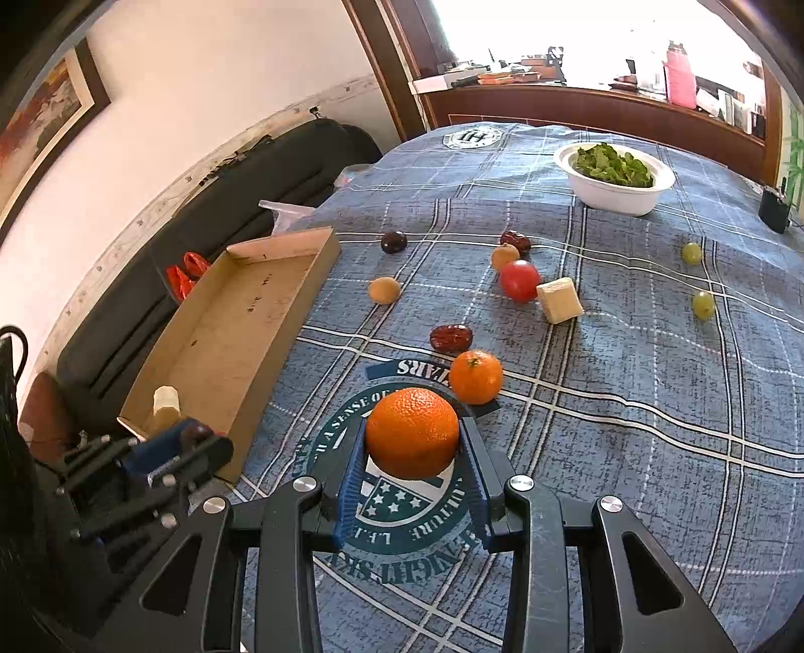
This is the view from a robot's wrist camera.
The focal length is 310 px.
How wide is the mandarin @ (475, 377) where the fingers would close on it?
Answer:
3.4 cm, roughly.
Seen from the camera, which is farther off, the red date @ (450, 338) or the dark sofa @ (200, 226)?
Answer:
I think the dark sofa.
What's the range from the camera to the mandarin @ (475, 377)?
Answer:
Roughly 18.0 cm from the viewpoint.
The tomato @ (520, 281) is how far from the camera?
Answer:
It's 22.4 cm away.
